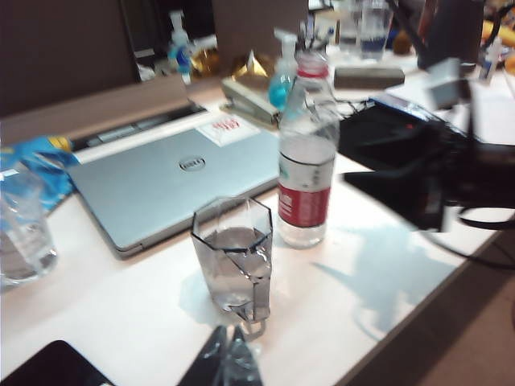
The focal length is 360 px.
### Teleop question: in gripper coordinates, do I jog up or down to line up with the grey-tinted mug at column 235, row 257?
Down

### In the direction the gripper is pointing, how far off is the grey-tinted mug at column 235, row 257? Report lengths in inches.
Around 7.3 inches

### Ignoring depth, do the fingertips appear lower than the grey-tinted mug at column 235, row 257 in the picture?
Yes

